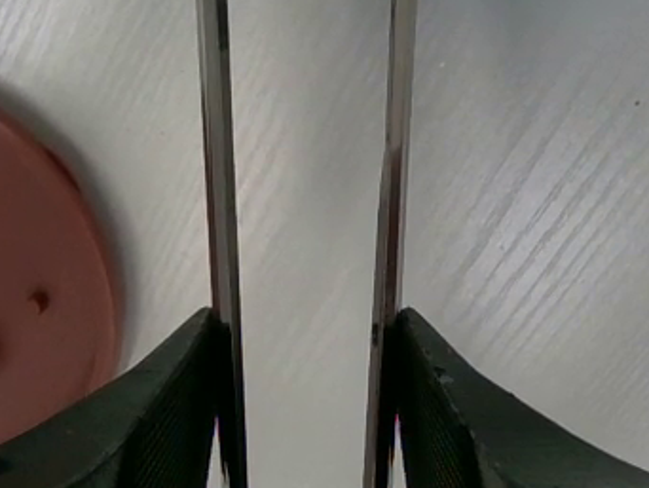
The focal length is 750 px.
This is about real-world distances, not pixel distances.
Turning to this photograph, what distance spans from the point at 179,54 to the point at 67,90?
0.035 m

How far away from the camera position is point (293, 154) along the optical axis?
213 mm

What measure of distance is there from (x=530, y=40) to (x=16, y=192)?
15.3cm

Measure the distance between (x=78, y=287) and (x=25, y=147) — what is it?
0.046 metres

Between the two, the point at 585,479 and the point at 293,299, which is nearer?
the point at 585,479

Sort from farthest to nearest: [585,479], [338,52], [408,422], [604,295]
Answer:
[604,295] > [338,52] > [408,422] > [585,479]

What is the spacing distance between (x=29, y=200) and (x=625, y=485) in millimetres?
192

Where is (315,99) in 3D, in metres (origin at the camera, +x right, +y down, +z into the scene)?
(-0.002, -0.040, 0.207)

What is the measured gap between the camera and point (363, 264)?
0.224 m

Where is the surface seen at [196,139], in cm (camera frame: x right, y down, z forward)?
(-3.7, -3.0, 21.3)

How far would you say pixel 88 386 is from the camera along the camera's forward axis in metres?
0.238

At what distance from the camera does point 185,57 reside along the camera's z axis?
0.205 metres

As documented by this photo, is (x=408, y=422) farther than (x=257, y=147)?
No

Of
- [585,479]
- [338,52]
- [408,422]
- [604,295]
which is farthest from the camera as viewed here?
[604,295]

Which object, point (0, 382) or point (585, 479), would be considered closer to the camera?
point (585, 479)

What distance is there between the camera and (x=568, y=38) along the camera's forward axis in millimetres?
197

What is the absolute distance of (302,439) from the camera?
0.248 m

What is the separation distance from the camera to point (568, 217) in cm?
21.5

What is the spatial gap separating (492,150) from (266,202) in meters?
0.067

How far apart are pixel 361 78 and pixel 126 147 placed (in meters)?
0.071

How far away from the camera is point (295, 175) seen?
21.5 cm

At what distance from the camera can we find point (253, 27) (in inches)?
7.91

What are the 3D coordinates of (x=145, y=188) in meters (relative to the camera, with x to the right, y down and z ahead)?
(-0.053, -0.016, 0.219)
